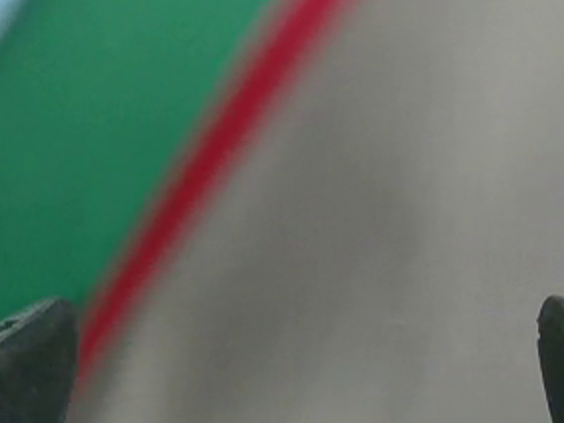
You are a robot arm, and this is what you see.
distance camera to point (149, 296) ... 18.5 centimetres
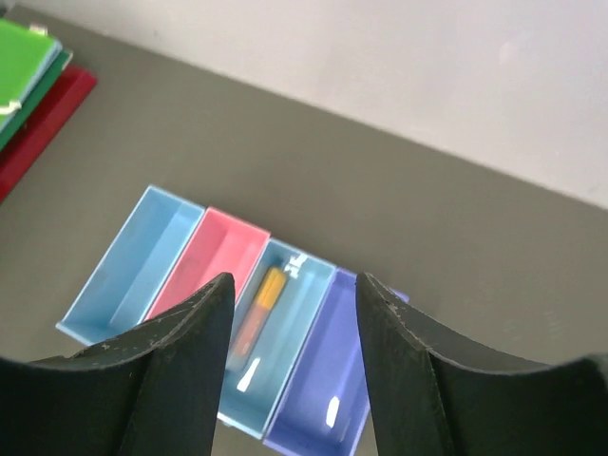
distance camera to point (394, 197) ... 46.5 centimetres
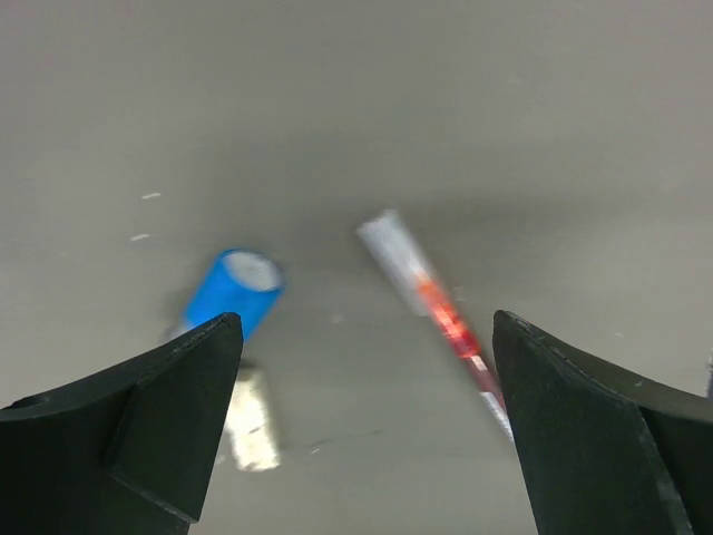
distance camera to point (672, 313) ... 15.8 centimetres
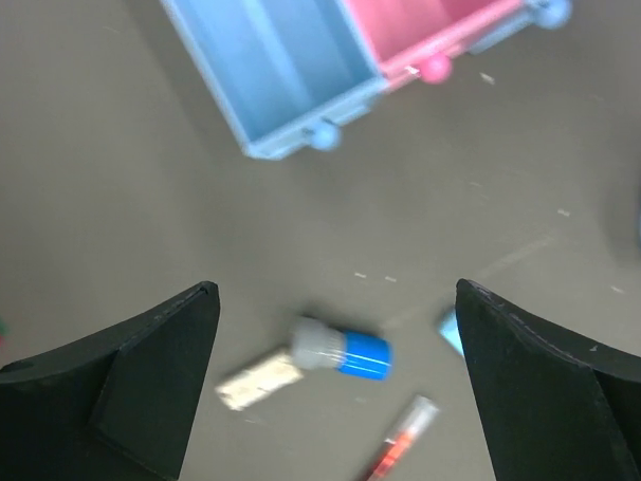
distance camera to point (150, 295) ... 28.5 centimetres
